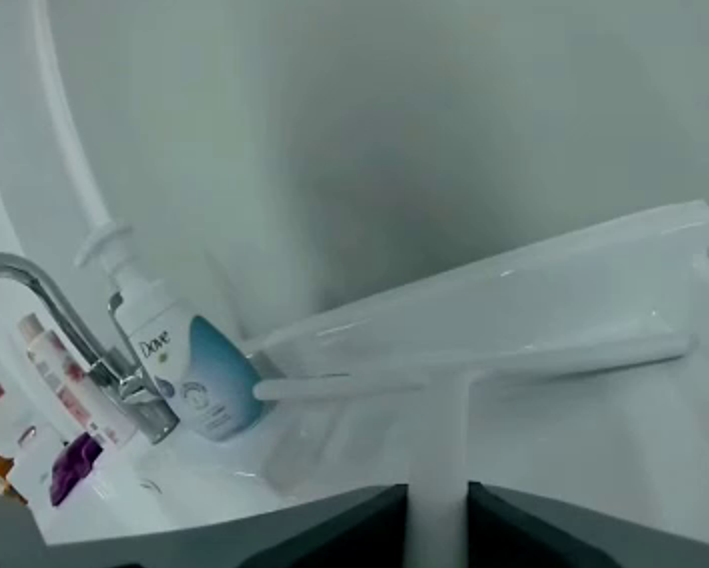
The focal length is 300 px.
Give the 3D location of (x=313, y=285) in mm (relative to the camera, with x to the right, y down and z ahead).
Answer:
(-53, 1, 403)

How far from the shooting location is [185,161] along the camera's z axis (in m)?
0.411

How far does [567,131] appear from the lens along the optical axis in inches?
8.87

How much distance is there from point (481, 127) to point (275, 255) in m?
0.287

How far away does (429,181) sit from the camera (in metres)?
0.298

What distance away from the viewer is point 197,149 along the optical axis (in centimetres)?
39.6

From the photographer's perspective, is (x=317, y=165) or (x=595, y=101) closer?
(x=595, y=101)

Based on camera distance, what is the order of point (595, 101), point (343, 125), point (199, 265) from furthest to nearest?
point (199, 265) → point (343, 125) → point (595, 101)

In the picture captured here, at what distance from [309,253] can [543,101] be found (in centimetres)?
30.3

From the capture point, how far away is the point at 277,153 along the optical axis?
1.157 ft

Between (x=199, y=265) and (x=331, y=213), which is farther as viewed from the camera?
(x=199, y=265)

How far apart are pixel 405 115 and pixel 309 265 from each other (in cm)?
20.7

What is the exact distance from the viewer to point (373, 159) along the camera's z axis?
0.313 m

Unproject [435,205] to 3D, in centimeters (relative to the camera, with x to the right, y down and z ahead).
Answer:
(8.1, -8.4, 30.5)

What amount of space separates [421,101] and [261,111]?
183mm

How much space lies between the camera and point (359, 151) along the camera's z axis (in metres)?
0.315

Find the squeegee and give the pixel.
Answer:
(439, 425)

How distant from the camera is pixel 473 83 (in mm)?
246

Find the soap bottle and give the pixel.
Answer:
(179,359)
